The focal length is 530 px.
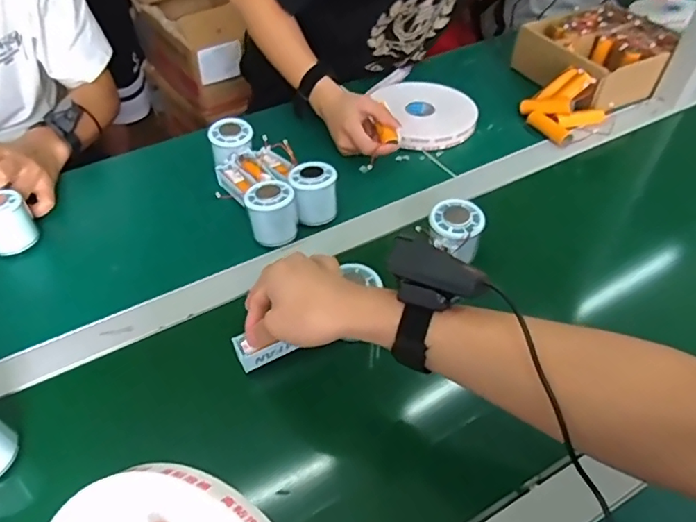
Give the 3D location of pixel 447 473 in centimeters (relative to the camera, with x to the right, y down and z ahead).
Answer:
(10.3, 22.2, 56.4)

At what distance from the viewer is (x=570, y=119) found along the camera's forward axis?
778 mm

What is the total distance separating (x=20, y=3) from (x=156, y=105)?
0.74m

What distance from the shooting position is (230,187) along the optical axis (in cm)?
66.9

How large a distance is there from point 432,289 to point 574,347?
0.10 m

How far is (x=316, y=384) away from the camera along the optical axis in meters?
0.56

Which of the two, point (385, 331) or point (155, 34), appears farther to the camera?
point (155, 34)

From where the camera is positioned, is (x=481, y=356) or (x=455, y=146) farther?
(x=455, y=146)

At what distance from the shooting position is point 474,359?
0.38 meters

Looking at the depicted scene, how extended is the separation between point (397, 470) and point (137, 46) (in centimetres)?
136.4

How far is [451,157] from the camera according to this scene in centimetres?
74.9

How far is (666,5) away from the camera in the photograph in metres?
1.05

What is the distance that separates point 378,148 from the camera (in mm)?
686

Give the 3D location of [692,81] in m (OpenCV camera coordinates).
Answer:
(0.508, -0.266, 0.827)

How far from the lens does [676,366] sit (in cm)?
32.9

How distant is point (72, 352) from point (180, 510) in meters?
0.35

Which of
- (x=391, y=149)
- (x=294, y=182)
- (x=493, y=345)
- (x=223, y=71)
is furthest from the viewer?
(x=223, y=71)

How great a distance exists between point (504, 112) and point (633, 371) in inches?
22.59

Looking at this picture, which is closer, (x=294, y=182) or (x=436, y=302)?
(x=436, y=302)

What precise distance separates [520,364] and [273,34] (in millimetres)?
590

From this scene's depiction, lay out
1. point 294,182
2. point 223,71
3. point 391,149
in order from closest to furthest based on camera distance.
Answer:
point 294,182, point 391,149, point 223,71

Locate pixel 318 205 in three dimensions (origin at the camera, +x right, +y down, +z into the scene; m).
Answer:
(-0.035, -0.067, 0.633)

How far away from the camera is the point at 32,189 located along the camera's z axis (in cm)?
63.8
